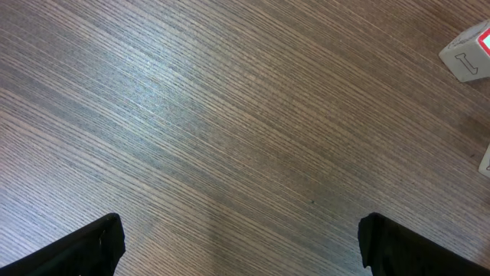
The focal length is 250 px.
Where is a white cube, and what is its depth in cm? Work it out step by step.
Pixel: (467, 53)
Edge pixels: (464, 31), (464, 82)
Size in pixels = 82 - 31 = 51 px
Actual size ~ 3.8 cm
Depth = focal length * actual size / size in pixels = 250 * 3.8 / 51 = 18.6 cm
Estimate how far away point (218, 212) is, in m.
0.19
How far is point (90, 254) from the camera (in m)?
0.07
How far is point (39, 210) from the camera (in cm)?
18.4
